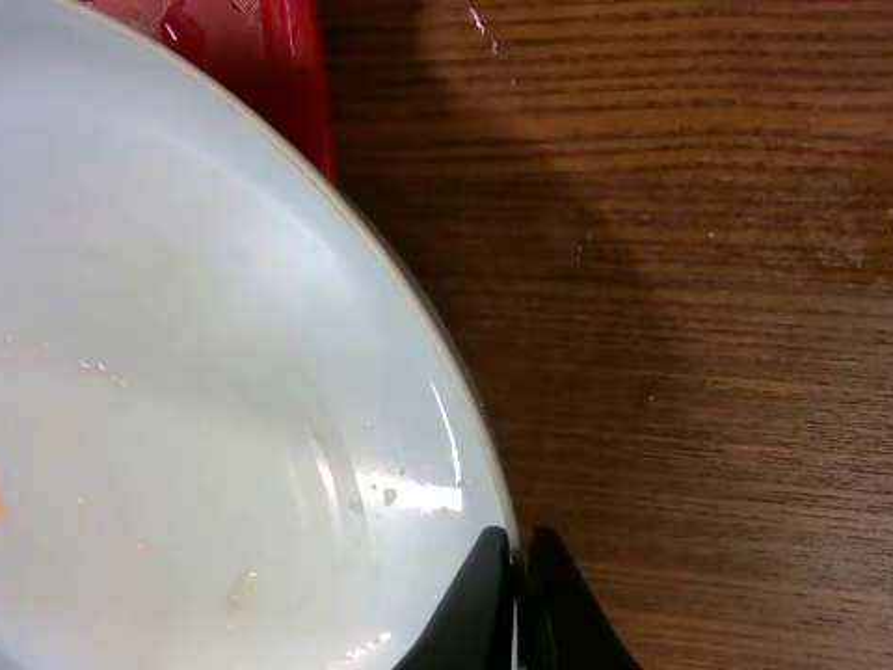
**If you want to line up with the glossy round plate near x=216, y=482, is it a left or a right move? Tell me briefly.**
I'd say left.

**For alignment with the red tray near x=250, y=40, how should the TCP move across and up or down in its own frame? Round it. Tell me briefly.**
Move 5cm to the left and 7cm up.

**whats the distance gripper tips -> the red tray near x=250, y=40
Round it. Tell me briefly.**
10cm.

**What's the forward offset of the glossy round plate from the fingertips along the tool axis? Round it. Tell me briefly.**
Around 2cm to go.

